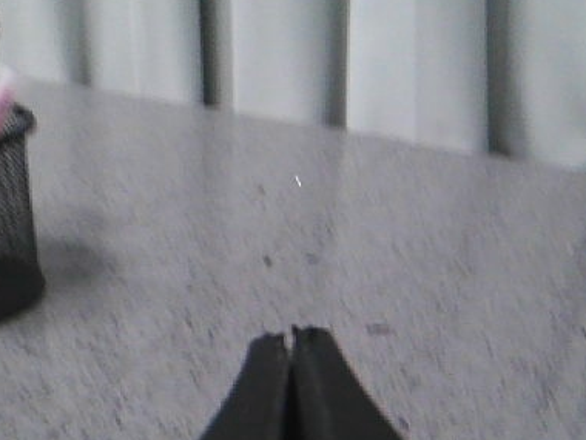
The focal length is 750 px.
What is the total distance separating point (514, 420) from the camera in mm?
322

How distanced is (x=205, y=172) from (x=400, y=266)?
7.62 inches

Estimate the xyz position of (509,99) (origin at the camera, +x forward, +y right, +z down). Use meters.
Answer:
(0.657, 0.189, -0.105)

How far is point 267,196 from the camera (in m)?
0.54

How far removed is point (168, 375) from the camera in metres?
0.34

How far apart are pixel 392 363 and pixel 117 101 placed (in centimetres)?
49.0

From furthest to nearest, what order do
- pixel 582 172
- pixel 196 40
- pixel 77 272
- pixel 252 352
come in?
pixel 196 40 → pixel 582 172 → pixel 77 272 → pixel 252 352

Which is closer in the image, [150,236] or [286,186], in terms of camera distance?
[150,236]

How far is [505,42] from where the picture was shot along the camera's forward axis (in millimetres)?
640

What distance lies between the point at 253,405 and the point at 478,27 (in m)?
0.58

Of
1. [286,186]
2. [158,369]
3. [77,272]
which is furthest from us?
[286,186]

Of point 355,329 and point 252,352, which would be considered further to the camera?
point 355,329

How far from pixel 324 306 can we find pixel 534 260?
14.5cm

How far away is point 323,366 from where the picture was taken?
99 millimetres

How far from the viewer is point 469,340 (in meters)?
0.38

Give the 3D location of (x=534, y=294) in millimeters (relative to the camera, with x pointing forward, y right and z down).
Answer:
(423, 134, 41)

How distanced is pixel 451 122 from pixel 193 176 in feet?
0.76

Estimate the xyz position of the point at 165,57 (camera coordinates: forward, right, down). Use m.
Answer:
(0.745, -0.127, -0.161)

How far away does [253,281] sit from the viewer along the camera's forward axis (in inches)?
16.63

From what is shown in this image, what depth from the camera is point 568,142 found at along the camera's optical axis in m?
0.65

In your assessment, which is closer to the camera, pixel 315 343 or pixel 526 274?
pixel 315 343

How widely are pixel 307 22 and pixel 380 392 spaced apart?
1.425ft

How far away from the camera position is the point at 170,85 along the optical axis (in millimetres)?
757
